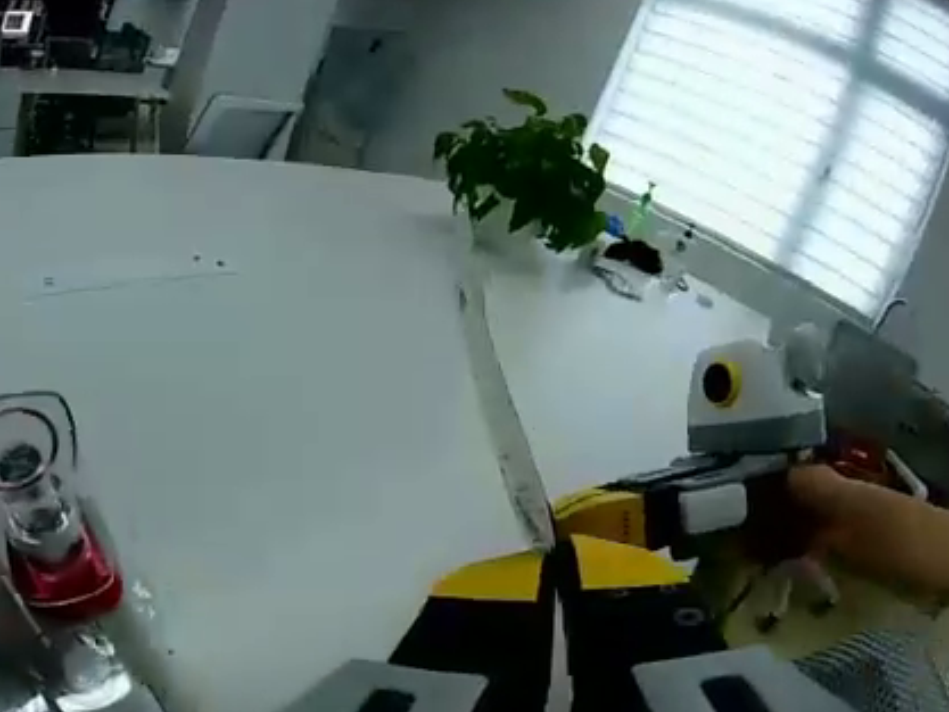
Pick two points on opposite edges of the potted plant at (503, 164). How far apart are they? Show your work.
Real size ≈ 35.6 cm
Endpoints: (435, 151), (603, 183)
Size in pixels = √((603 - 435)² + (183 - 151)²) = 171 px
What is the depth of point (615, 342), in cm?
78.2
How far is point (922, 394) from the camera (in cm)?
150.8
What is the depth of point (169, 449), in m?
0.245
